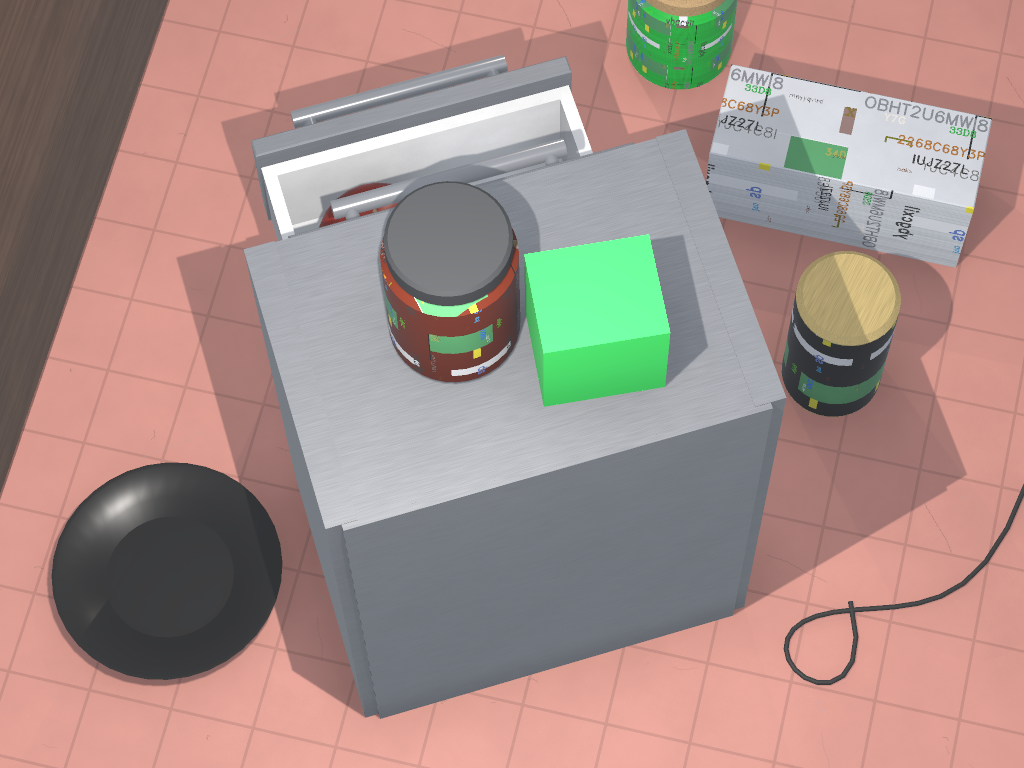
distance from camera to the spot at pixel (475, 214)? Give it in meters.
1.36
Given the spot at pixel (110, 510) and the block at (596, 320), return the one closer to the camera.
block at (596, 320)
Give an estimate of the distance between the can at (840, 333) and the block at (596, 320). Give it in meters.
0.35
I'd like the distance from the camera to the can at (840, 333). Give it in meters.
1.69
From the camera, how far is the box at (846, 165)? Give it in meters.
1.77
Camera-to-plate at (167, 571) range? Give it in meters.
1.75
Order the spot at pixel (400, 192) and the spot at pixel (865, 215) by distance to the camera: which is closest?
spot at pixel (400, 192)
